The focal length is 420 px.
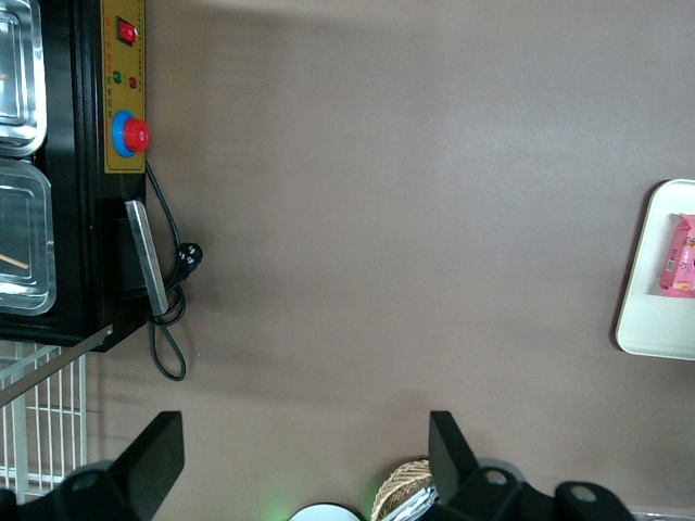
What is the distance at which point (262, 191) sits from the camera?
0.606 meters

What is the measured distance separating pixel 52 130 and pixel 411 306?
49.7cm

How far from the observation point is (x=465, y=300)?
0.625m

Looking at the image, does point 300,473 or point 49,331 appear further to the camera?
point 300,473

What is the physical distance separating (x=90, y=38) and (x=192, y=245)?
270mm

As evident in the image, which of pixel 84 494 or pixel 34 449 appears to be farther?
pixel 34 449

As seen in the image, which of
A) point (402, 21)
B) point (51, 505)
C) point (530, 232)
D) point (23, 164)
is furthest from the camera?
point (530, 232)

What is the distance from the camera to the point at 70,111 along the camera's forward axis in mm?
458

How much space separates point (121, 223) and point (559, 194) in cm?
58.8

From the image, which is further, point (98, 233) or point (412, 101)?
point (412, 101)

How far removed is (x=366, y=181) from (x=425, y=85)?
15.0cm

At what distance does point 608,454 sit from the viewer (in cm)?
67.1

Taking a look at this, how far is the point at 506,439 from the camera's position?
0.673 metres

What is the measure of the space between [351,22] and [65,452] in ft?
2.693

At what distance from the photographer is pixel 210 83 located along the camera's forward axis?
0.580 meters

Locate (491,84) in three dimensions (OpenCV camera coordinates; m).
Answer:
(0.188, -0.244, 0.561)

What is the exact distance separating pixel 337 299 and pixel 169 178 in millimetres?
301

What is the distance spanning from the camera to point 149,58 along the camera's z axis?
1.882 ft

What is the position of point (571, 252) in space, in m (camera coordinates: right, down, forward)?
(0.318, -0.020, 0.603)

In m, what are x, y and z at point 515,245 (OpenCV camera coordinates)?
(0.237, -0.029, 0.604)

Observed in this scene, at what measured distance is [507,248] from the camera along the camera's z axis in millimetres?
605

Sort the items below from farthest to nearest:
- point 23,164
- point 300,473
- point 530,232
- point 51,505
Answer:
1. point 300,473
2. point 530,232
3. point 23,164
4. point 51,505

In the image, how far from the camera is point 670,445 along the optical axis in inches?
26.04
